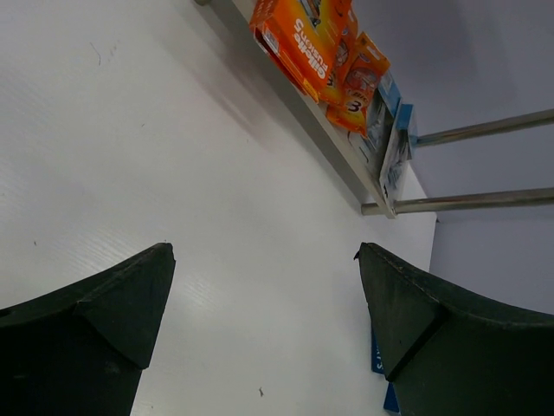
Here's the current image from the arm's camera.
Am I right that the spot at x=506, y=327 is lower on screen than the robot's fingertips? Yes.
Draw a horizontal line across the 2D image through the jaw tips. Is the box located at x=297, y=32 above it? Yes.
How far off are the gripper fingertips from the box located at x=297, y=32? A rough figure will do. About 28 cm.
